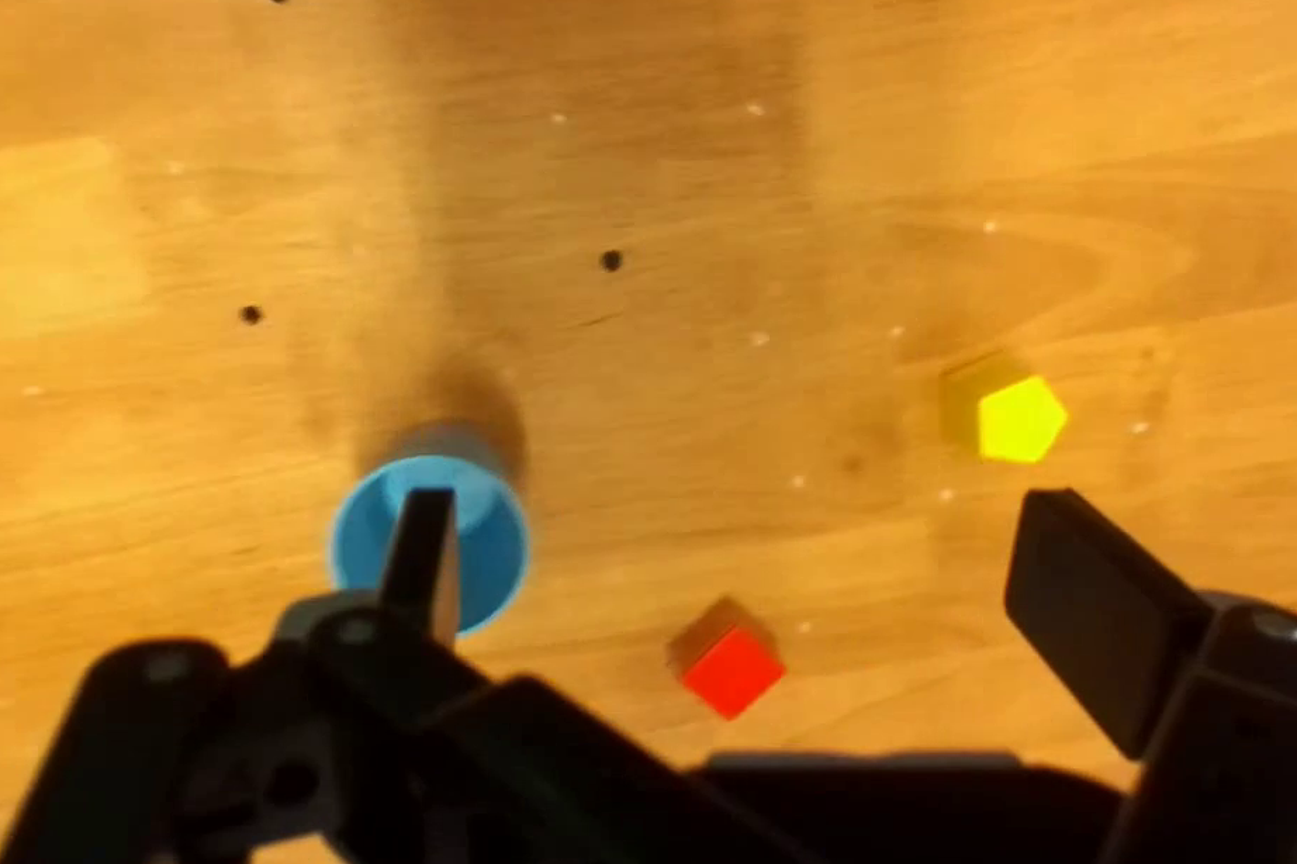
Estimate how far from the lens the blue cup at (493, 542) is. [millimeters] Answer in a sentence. The blue cup at (493, 542) sits about 473 mm away.
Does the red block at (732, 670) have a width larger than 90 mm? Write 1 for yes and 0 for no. 0
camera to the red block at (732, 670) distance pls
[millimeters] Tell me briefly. Looks like 526 mm.
